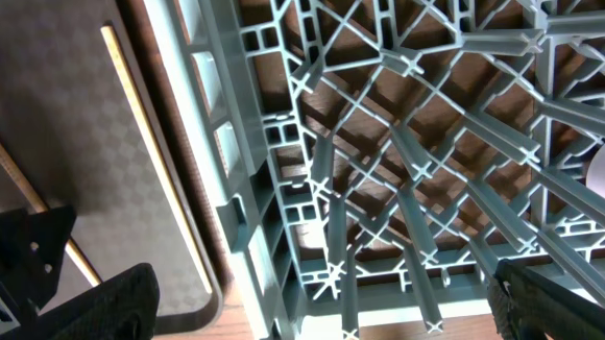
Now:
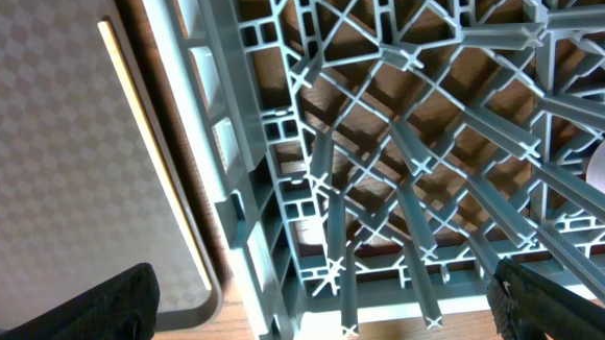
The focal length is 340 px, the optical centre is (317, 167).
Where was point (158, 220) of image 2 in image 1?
[159, 223]
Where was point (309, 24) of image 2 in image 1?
[310, 29]
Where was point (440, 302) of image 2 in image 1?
[441, 306]
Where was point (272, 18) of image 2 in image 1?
[273, 23]
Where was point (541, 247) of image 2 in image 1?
[542, 251]
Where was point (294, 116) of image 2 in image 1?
[295, 120]
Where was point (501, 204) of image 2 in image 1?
[501, 208]
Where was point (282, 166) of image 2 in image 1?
[283, 170]
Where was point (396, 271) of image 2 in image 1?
[397, 275]
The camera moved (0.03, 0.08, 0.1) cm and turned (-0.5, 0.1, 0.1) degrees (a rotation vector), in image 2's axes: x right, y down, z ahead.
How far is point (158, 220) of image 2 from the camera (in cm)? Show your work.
In image 1: (159, 223)
Lens distortion: small
With the camera's turn undone = (159, 223) rotated by (0.5, -0.1, -0.1) degrees = (159, 220)
Shift in x = 159 - 158 = 1 px, too small to triangulate
Depth ≈ 29.9 cm
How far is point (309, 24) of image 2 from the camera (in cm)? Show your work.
In image 1: (310, 29)
Lens distortion: small
With the camera's turn undone = (310, 29) rotated by (0.5, -0.1, -0.1) degrees = (309, 26)
Shift in y = 26 - 24 = 2 px, too small to triangulate
Depth ≈ 22.6 cm
